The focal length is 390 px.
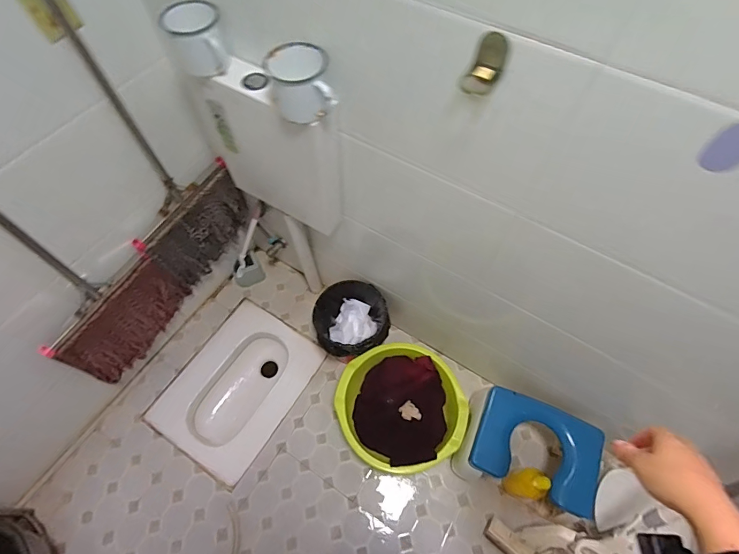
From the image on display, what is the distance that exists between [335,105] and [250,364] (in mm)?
1190

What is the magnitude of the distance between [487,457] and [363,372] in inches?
18.04

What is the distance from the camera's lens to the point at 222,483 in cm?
131.9

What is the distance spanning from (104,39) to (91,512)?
1.40m

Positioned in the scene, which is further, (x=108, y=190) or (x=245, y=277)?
(x=245, y=277)

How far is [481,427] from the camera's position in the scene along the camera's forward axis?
1168 millimetres

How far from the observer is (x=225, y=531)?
1245mm

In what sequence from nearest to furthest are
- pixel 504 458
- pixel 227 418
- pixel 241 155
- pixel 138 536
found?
pixel 241 155, pixel 504 458, pixel 138 536, pixel 227 418

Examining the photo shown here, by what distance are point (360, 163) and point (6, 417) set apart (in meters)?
1.30

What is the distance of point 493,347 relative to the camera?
1441 mm

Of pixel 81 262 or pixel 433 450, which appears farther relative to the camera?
pixel 433 450

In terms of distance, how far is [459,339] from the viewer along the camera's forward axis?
58.29 inches

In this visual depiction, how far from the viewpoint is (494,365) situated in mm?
1444

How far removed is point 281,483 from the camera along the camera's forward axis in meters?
1.31

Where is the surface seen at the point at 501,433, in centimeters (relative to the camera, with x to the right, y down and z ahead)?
(38.3, 45.5, 114.0)

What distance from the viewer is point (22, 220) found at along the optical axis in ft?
3.00

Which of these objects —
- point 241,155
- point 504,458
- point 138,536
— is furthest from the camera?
point 138,536

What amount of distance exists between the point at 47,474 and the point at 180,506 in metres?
0.49

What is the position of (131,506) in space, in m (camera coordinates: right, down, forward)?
(-0.785, 0.757, 1.289)

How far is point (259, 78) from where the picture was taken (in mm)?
795

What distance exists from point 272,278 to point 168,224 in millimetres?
554

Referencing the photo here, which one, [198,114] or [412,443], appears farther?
[412,443]

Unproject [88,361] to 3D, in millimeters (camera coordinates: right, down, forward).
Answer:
(-829, 248, 1150)
